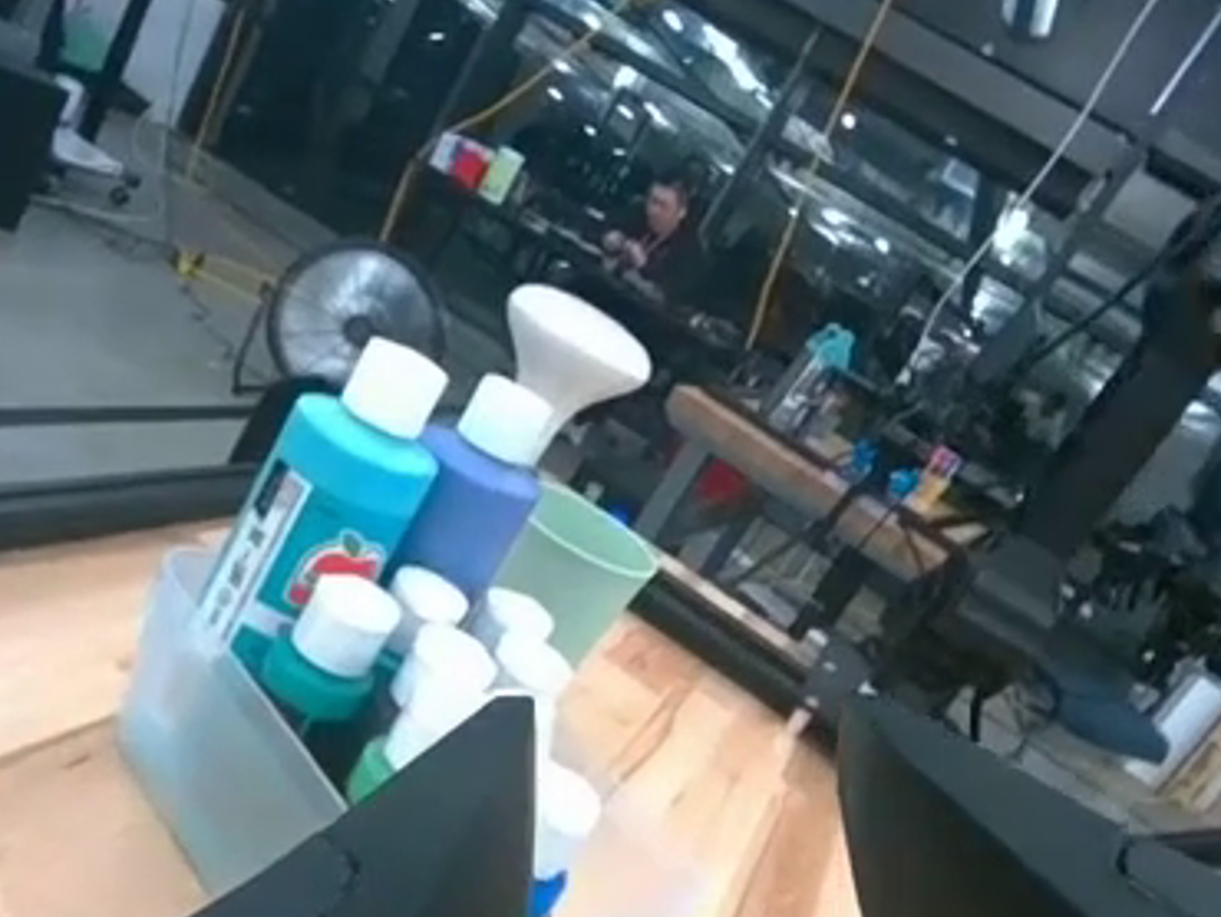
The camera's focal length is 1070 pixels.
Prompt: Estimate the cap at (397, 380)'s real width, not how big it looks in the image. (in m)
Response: 0.027 m

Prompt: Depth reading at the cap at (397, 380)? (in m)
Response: 0.329 m

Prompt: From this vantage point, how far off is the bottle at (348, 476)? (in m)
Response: 0.325 m

